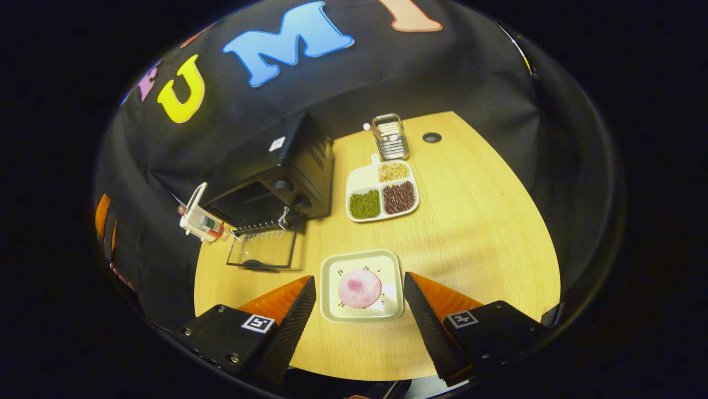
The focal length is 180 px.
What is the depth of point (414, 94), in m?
0.418
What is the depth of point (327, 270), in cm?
32.5
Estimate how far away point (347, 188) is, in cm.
41.2
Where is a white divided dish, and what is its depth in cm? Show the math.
Position in the image: (362, 180)
Opposite edges: (346, 191), (415, 181)
Size in the image = √((415 - 346)² + (191 - 181)²) = 70 px
Real size ≈ 15.7 cm
Distance from the camera = focal length × real size / size in the image = 180 × 15.7 / 70 = 40.4 cm
